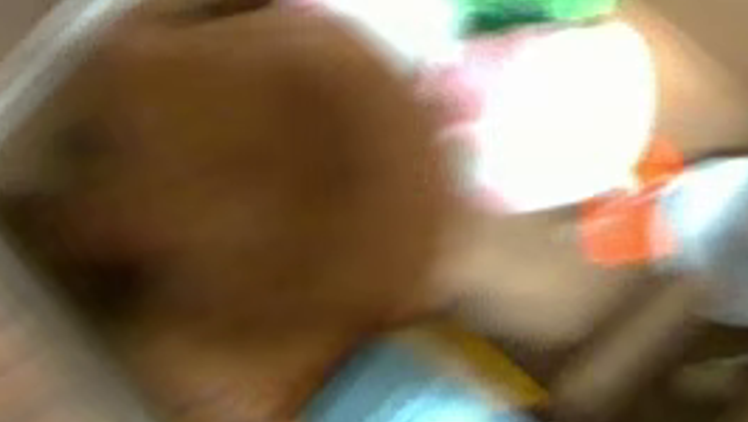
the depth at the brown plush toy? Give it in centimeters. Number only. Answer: 21.2
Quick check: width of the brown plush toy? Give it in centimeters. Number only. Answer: 8.9
